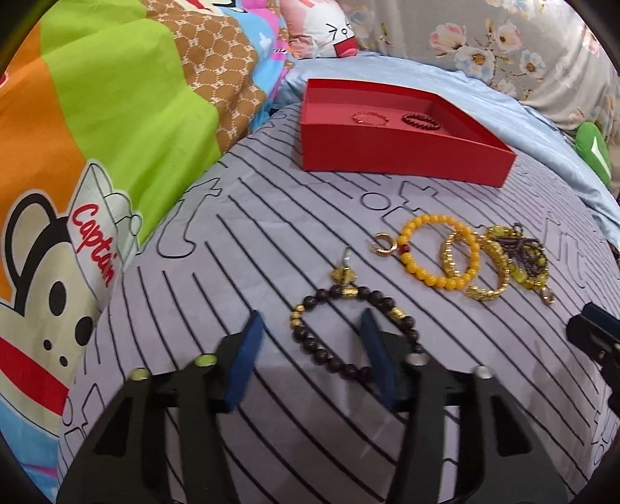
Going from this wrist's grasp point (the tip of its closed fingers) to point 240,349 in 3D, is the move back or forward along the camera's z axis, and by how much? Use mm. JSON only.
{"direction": "back", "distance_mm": 47}

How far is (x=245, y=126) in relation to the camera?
28.2cm

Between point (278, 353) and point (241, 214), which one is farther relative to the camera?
point (241, 214)

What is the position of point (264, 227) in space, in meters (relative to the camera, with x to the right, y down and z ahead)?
(-0.032, -0.018, 0.168)

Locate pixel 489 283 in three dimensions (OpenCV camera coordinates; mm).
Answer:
(131, 23, 136)

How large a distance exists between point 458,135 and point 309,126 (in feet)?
0.87

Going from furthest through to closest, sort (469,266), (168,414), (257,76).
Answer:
(257,76) → (469,266) → (168,414)

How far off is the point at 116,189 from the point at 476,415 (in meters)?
0.26

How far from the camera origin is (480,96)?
53.3 centimetres

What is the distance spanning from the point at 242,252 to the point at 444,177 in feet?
0.69

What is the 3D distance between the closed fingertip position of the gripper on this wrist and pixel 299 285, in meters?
0.02

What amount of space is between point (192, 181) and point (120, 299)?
13.5 cm

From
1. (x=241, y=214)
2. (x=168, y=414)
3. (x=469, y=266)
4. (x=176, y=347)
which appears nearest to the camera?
(x=168, y=414)

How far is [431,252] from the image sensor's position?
0.15 meters

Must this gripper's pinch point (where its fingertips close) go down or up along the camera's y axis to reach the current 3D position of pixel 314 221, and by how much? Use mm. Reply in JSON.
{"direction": "up", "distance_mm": 57}

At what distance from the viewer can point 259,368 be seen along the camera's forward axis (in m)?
0.11

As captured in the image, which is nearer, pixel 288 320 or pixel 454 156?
pixel 288 320

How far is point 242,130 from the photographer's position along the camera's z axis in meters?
0.28

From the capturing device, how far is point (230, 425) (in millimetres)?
89

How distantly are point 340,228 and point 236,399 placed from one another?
0.13 meters

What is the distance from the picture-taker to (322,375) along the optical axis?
10.8 cm

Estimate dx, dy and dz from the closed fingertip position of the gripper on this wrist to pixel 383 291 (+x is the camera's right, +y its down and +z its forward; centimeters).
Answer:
(4.4, -1.1, 0.7)

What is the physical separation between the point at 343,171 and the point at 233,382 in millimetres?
200

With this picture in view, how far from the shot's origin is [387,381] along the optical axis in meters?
0.07

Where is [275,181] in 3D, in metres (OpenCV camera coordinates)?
(-0.031, -0.063, 0.204)

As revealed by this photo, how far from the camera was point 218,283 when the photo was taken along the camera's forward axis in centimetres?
14.0

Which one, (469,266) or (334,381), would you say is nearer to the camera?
(334,381)
